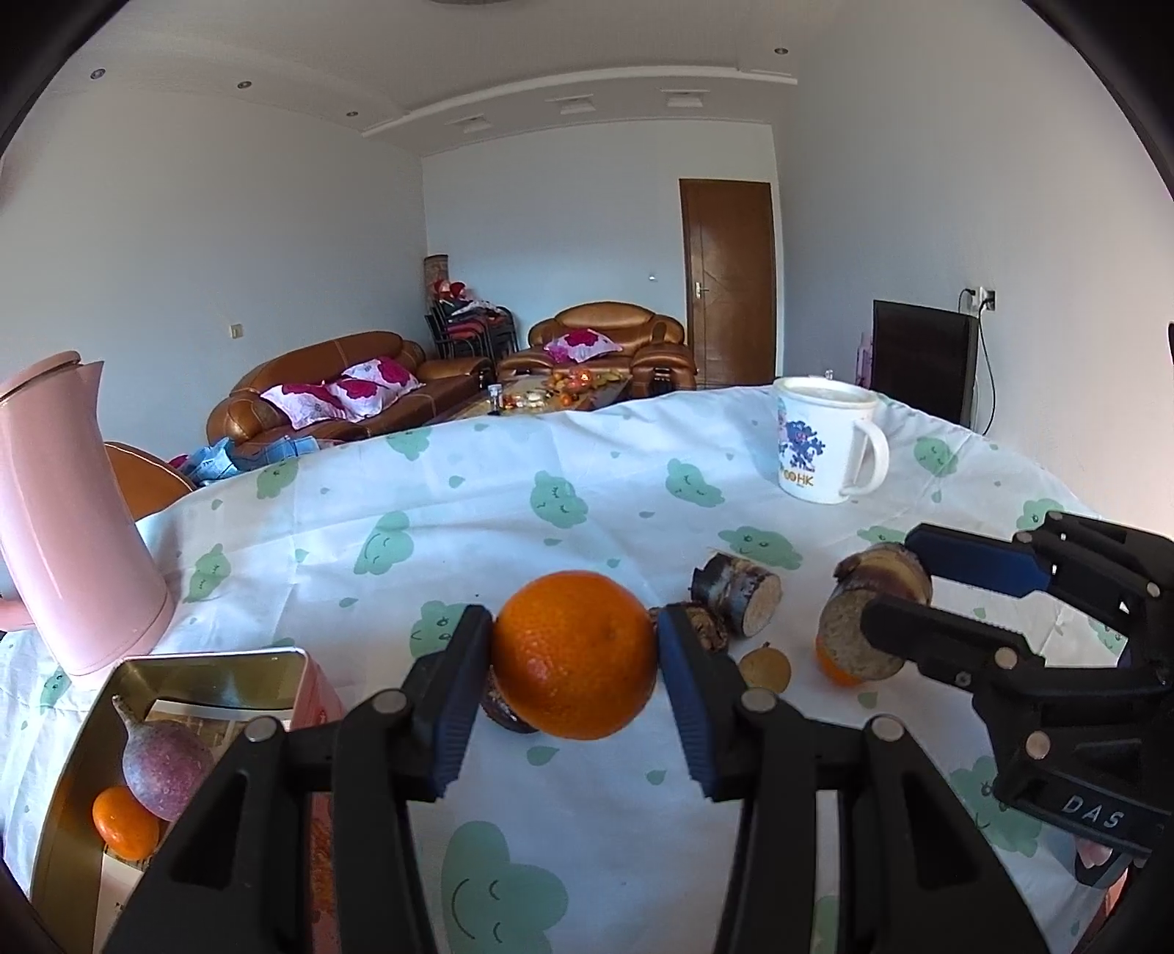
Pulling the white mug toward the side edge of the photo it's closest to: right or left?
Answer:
right
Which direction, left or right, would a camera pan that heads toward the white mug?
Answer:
right
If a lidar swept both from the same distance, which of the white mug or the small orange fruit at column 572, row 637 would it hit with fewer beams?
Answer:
the small orange fruit
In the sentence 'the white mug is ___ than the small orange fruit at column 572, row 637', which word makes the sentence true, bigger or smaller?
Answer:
bigger
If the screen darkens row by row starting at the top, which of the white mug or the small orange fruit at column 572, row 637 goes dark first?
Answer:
the white mug
